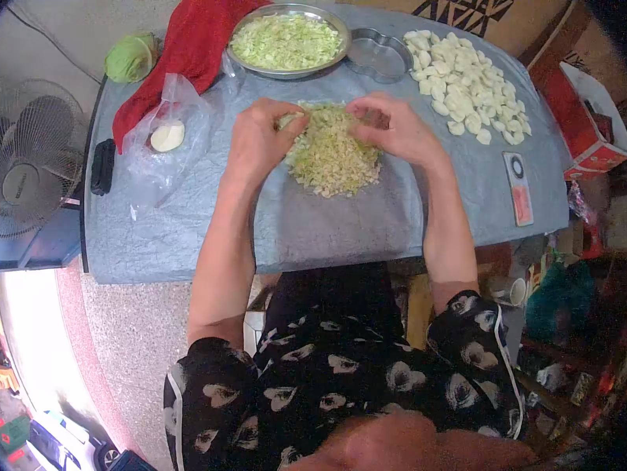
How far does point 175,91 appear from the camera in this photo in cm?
21.4

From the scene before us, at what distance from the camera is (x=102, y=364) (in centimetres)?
92.9

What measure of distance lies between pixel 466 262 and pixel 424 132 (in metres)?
0.194

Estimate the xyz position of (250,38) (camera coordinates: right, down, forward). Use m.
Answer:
(-0.096, -0.322, 0.285)

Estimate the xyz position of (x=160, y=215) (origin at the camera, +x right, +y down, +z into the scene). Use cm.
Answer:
(-24.5, -3.2, 33.1)

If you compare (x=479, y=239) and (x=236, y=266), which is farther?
(x=479, y=239)

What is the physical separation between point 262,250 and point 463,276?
30.6 cm

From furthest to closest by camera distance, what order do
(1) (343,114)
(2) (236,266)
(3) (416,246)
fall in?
(3) (416,246) > (1) (343,114) > (2) (236,266)

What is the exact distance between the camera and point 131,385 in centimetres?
96.6

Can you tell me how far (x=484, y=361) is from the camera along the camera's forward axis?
212 millimetres

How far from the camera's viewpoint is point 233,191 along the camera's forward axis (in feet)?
0.877

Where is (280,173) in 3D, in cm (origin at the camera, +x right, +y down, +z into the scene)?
(-4.9, -9.2, 34.8)

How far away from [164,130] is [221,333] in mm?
342

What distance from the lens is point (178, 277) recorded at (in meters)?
0.340

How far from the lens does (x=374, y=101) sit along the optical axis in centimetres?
28.1

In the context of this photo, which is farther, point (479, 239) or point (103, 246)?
point (479, 239)

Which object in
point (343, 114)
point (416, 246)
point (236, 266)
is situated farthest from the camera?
point (416, 246)

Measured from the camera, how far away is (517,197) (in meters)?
0.376

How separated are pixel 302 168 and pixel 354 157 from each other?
7.7cm

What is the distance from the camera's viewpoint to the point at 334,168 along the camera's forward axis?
1.103 feet

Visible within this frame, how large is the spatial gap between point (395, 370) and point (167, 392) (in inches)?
11.38

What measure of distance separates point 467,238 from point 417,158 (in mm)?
140
